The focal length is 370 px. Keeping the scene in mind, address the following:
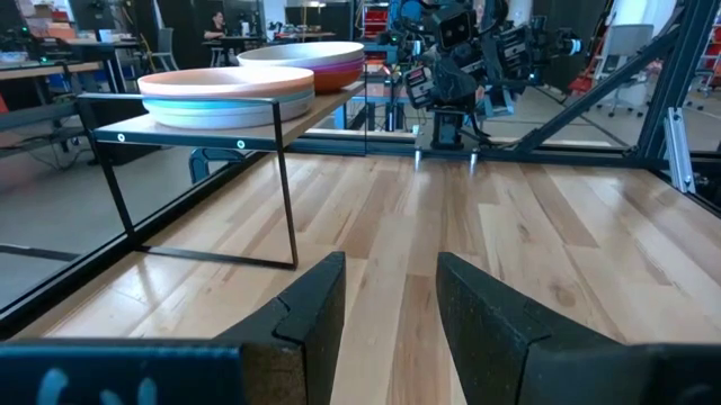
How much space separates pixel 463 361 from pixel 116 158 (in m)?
4.10

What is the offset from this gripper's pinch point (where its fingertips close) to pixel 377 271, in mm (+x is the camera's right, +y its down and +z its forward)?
(6, 52, 280)

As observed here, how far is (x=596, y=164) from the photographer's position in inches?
26.93

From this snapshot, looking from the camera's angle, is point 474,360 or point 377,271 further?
point 377,271

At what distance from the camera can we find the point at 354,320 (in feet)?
1.07

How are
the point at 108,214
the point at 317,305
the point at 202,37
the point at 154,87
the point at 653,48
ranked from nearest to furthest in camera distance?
the point at 317,305, the point at 154,87, the point at 653,48, the point at 108,214, the point at 202,37

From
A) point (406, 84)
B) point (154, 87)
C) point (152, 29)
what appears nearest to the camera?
point (154, 87)

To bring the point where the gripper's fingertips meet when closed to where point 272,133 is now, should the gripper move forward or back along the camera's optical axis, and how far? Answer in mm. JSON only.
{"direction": "forward", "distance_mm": 223}

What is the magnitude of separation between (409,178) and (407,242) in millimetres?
212

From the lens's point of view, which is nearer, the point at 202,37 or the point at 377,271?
the point at 377,271

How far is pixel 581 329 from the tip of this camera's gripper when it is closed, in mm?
54

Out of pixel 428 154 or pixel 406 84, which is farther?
pixel 428 154

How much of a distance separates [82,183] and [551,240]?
354.5cm

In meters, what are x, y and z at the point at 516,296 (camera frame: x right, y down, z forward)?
(0.032, 0.019, 0.077)

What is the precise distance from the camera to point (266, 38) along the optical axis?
4.18 m

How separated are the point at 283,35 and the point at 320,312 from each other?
4.50m

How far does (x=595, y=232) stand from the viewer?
458 mm

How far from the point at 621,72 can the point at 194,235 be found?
0.75 metres

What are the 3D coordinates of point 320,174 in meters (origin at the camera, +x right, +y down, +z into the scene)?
(-0.075, -0.055, 0.653)

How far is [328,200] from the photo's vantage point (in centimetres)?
55.2

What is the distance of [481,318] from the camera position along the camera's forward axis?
76 millimetres

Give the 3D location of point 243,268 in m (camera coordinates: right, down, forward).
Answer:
(-0.130, 0.069, 0.397)

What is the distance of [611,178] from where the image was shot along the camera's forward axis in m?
0.62

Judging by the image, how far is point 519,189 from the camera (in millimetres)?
584

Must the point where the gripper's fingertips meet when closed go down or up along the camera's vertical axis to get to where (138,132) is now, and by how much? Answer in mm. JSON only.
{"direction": "up", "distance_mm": 90}

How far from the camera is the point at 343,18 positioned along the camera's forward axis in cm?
385.1

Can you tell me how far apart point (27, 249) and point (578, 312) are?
8.964ft
